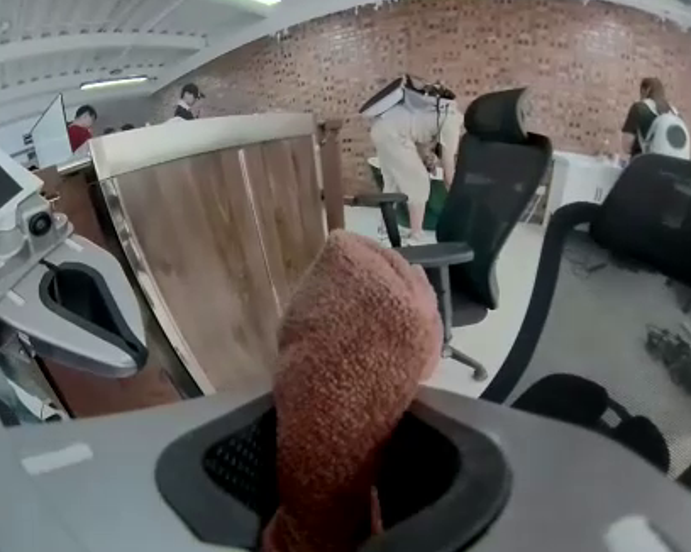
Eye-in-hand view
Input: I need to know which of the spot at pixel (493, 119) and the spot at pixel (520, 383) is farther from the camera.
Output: The spot at pixel (493, 119) sits farther back.
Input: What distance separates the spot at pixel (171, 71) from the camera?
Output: Estimated at 3.335 metres.
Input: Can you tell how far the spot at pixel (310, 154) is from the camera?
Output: 0.891 metres from the camera.
